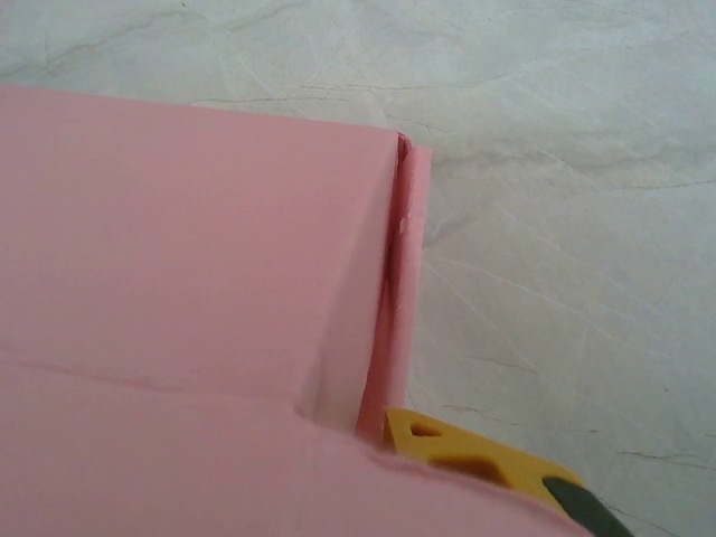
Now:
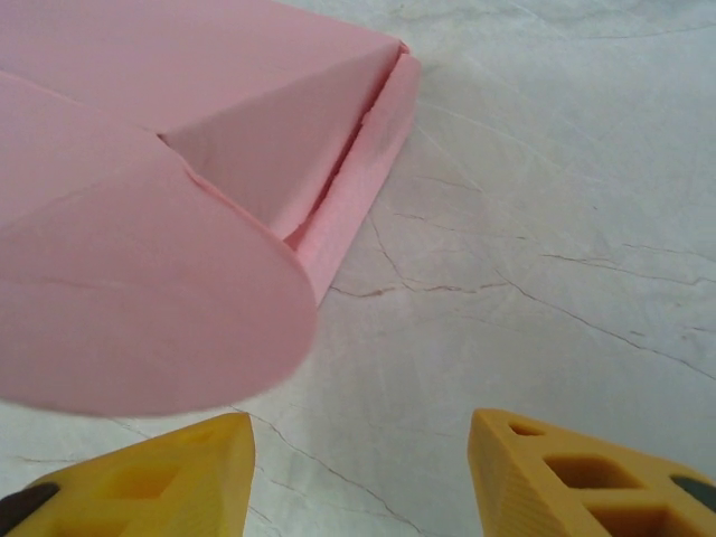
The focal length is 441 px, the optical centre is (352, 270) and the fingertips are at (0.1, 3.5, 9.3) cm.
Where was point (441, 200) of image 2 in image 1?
[496, 386]
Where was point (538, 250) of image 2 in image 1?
[614, 446]
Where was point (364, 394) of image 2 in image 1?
out of view
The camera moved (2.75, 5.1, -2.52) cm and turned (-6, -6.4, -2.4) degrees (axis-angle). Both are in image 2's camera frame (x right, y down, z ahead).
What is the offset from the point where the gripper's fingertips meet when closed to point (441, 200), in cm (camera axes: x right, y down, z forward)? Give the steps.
Match in image 1: (496, 386)
Lens distortion: small
Corrected for the turn = (496, 386) rotated by (6, 6.4, 2.4) degrees = (545, 349)
Shift in y = 349 - 200 = 149 px
Pixels from centre = 349 - 270 = 79 px
Depth = (focal length × move down - pixels from centre × move ahead) / shift = (441 × 5.1 - 79 × (-2.52)) / 149 = (2249.1 - (-199.08)) / 149 = 2448.18 / 149 = 16.4 cm
Right of the camera = (x - centre x) × depth / focal length = (441 - 352) × 16.4 / 441 = 3.3 cm
Down from the camera = (y - centre y) × depth / focal length = (200 - 270) × 16.4 / 441 = -2.6 cm
From the fingertips = (right, down, depth) - fingertips = (3.3, -2.6, 16.4) - (0.1, 3.5, 9.3) = (3.2, -6.1, 7.1) cm
Between the fingers? no
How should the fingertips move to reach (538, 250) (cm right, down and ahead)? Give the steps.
Match in image 1: (614, 446)
Lens distortion: small
Corrected for the turn = (614, 446) rotated by (6, 6.4, 2.4) degrees = (667, 417)
Shift in y = 417 - 250 = 167 px
Pixels from centre = 417 - 270 = 147 px
Depth = (focal length × move down - pixels from centre × move ahead) / shift = (441 × 5.1 - 147 × (-2.52)) / 167 = (2249.1 - (-370.44)) / 167 = 2619.54 / 167 = 15.7 cm
Right of the camera = (x - centre x) × depth / focal length = (538 - 352) × 15.7 / 441 = 6.6 cm
Down from the camera = (y - centre y) × depth / focal length = (250 - 270) × 15.7 / 441 = -0.7 cm
From the fingertips = (right, down, depth) - fingertips = (6.6, -0.7, 15.7) - (0.1, 3.5, 9.3) = (6.5, -4.2, 6.4) cm
Between the fingers? no
